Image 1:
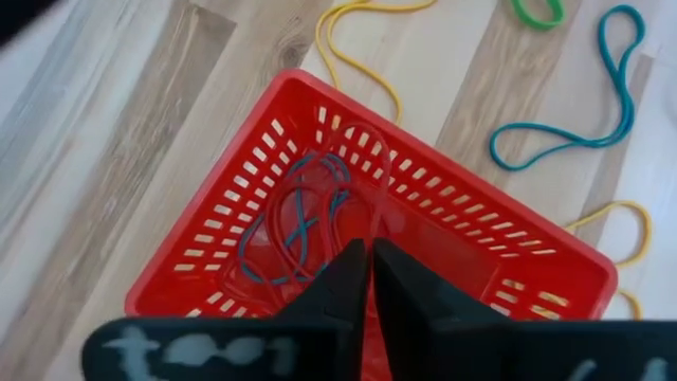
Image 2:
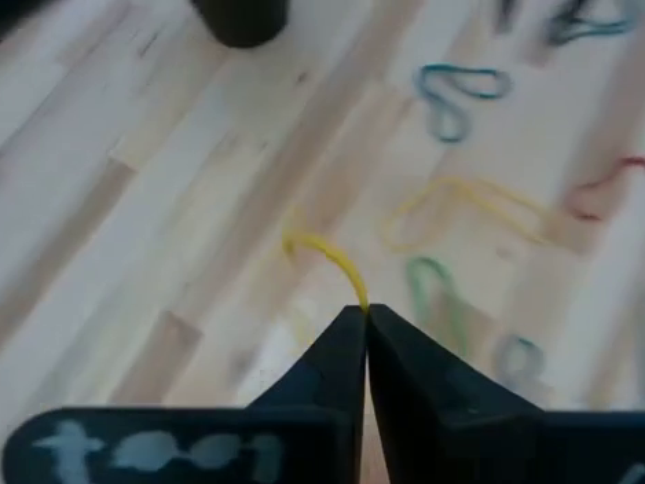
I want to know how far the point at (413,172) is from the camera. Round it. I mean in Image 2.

14 inches

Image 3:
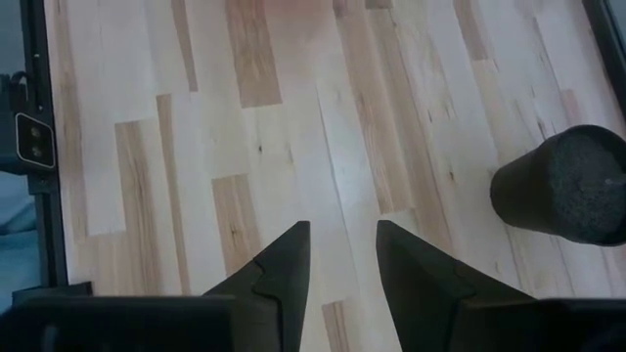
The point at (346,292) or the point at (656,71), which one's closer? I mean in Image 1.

The point at (346,292)

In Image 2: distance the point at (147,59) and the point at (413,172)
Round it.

11 inches

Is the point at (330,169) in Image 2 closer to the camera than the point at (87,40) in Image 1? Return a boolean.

False

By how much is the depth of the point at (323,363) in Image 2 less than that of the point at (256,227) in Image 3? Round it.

10 inches

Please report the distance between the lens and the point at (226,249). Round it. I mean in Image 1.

7 inches

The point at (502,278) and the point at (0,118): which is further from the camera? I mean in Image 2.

The point at (0,118)

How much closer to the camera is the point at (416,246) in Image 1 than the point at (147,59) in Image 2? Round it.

10 inches

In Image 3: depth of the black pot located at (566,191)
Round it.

12 inches

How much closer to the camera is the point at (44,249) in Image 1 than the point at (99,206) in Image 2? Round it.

8 inches

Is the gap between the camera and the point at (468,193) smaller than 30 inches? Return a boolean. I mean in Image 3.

True

